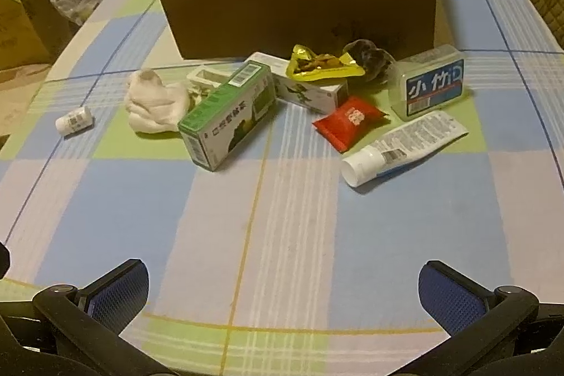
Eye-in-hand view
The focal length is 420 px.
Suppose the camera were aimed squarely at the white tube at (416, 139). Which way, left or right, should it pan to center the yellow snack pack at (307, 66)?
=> left
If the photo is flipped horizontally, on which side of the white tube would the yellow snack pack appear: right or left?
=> right
